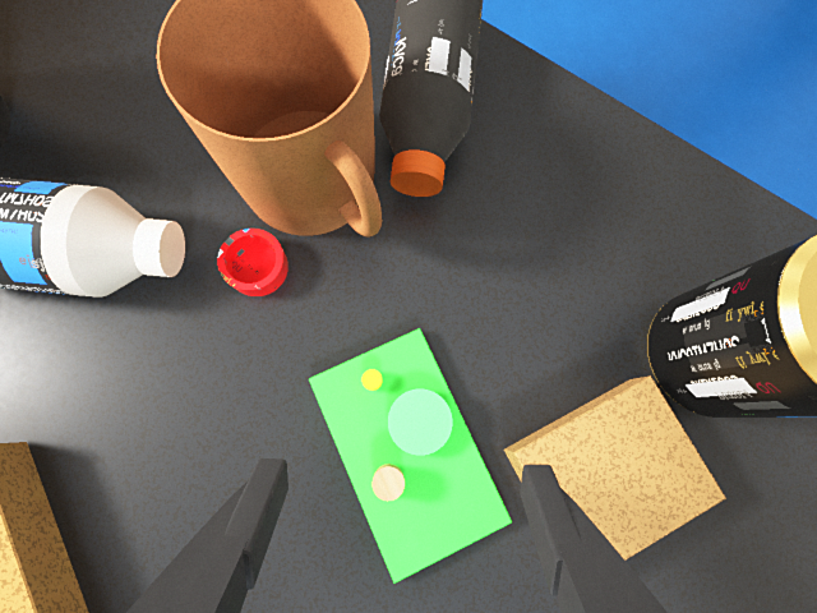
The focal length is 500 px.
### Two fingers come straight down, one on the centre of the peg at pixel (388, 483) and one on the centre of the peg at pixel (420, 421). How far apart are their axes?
about 34 millimeters

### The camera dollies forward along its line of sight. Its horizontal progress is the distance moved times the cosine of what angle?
about 77°

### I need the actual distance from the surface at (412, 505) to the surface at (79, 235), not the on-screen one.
about 214 millimeters

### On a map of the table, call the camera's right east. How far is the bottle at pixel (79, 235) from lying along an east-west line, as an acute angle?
about 5°

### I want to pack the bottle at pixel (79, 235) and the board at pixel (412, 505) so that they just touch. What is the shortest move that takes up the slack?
about 92 millimeters

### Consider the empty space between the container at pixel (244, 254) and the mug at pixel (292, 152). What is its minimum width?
about 7 millimeters

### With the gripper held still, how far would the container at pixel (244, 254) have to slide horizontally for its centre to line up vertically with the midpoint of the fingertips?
about 137 millimeters

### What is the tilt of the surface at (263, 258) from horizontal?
about 0°

